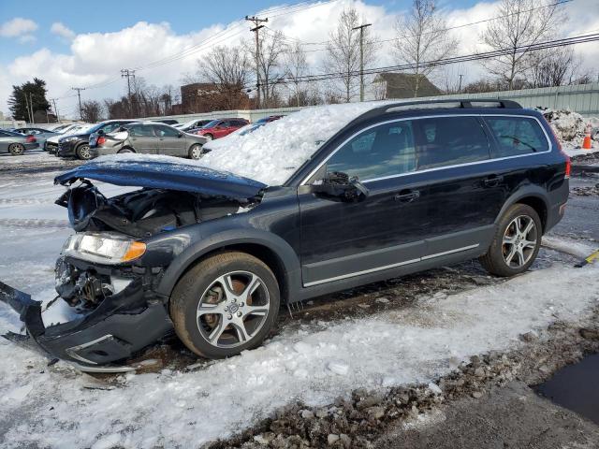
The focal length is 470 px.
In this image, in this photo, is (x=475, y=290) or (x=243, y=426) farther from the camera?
(x=475, y=290)

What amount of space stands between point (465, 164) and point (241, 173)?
2.01m

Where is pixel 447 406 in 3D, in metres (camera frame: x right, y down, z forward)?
(0.85, 1.04, 2.70)

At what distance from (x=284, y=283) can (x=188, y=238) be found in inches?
32.9

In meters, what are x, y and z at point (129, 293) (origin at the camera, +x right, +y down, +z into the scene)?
(-1.06, 0.43, 2.95)

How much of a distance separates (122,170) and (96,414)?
5.05ft

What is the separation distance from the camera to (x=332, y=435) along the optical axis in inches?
96.7

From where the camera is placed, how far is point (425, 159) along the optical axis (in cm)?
403

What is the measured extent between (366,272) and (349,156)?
93 cm

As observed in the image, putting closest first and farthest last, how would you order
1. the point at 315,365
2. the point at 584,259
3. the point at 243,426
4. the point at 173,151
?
the point at 243,426 → the point at 315,365 → the point at 584,259 → the point at 173,151

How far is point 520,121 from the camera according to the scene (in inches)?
189

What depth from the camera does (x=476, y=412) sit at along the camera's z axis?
2641mm

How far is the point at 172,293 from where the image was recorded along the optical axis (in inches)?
120

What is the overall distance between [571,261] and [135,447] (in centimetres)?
483

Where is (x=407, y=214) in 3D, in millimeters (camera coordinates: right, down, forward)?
(888, -81, 3877)

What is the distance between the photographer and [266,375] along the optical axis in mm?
3031

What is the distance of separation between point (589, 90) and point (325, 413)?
27.2 meters

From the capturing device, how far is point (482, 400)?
2.75m

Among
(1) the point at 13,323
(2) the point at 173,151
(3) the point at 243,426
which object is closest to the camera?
(3) the point at 243,426

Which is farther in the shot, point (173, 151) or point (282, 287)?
point (173, 151)

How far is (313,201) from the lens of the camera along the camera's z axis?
348 centimetres

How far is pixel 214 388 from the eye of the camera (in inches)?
114

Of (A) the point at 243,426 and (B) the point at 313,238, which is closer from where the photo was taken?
(A) the point at 243,426
